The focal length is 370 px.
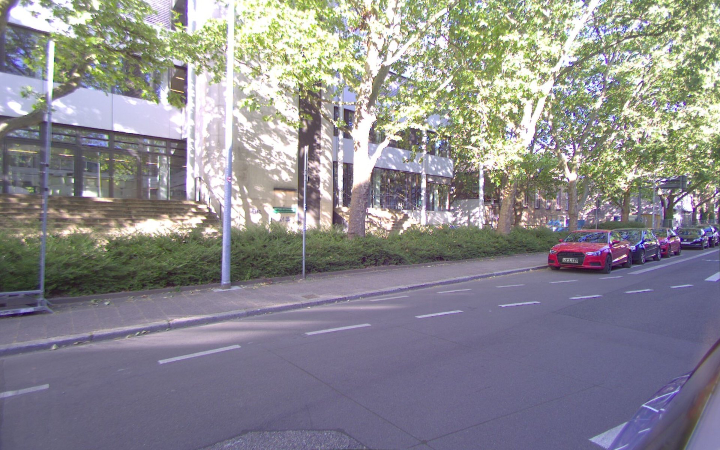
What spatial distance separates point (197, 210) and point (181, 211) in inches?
28.5

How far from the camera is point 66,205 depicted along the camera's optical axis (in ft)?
42.2

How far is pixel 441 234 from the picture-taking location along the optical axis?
15169 millimetres

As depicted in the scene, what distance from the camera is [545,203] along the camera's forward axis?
52856mm

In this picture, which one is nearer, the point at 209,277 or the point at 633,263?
the point at 209,277

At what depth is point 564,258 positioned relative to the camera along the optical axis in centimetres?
1253

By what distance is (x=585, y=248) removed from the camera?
39.8 ft

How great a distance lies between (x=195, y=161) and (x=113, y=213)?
511 centimetres

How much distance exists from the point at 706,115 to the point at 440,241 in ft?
85.7

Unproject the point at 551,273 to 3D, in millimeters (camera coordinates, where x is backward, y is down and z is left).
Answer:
(-11658, 1601, -6147)

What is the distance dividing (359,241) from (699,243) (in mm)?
26406

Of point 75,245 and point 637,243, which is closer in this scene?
point 75,245

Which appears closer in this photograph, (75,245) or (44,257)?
(44,257)

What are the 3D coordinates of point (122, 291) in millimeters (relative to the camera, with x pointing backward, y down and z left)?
(-6921, 1275, 4322)

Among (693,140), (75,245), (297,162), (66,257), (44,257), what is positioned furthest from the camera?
(693,140)

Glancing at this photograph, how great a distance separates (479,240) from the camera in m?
15.2

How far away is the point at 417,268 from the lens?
457 inches

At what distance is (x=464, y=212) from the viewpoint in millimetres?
44252

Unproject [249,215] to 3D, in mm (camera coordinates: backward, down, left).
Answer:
(-16973, -236, 4800)

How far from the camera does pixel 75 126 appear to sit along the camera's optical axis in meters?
17.0

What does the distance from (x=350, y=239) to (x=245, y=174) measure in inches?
306

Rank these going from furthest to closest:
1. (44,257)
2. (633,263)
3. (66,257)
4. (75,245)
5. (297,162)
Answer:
(297,162) → (633,263) → (75,245) → (66,257) → (44,257)

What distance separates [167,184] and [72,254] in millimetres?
13595
